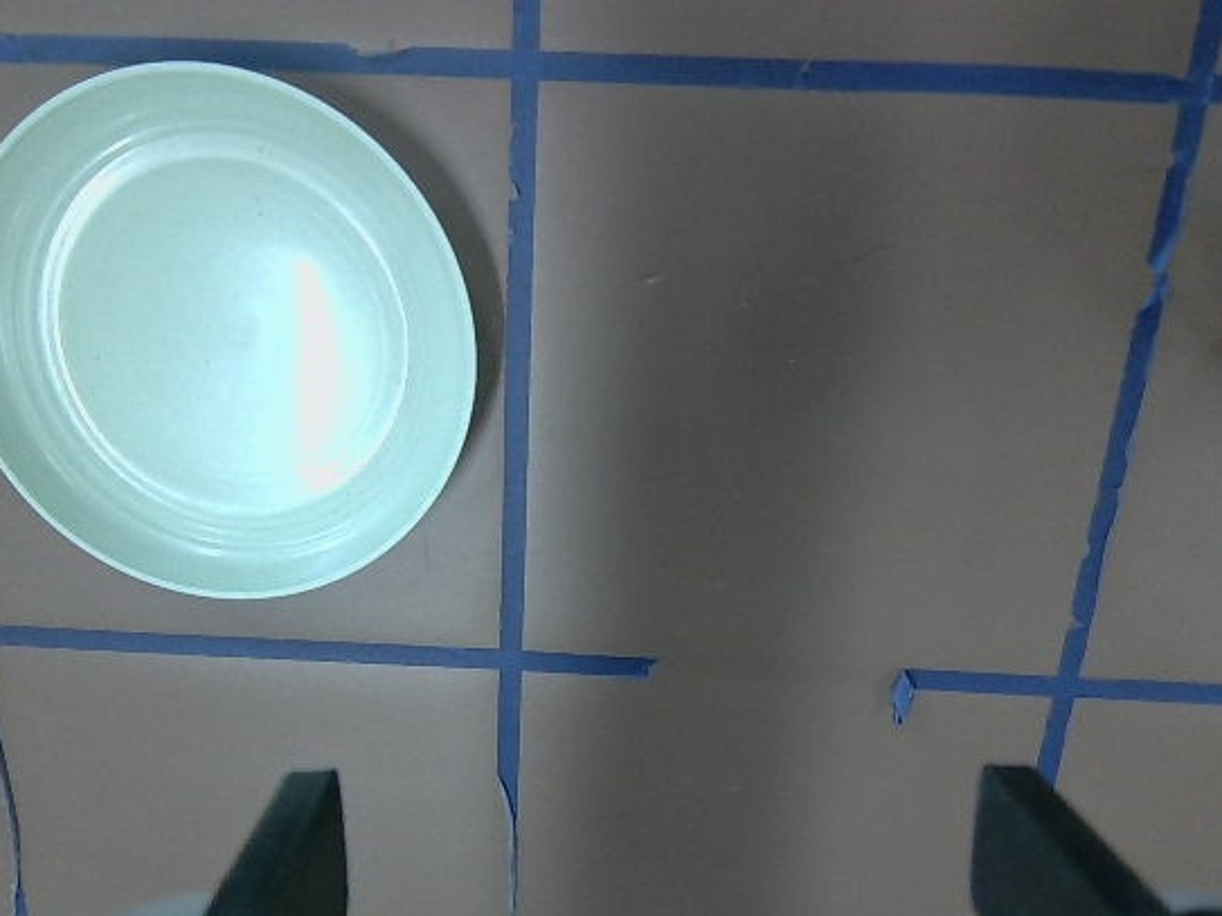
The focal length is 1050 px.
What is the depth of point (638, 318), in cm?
40.3
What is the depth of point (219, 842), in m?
0.492
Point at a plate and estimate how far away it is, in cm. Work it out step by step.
Location: (210, 320)
Endpoints: (12, 133), (409, 529)
Size in pixels = √((409 − 12)² + (529 − 133)²) = 561 px
Physical size ≈ 19.5 cm
Distance from the camera = focal length × physical size / size in pixels = 1050 × 19.5 / 561 = 36.5 cm
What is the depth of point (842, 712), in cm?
45.6
